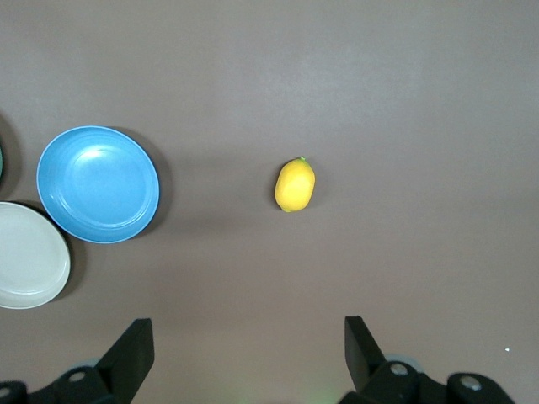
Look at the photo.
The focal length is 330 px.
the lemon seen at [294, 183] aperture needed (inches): 2.3
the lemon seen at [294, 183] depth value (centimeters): 50.1
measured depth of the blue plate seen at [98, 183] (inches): 21.7
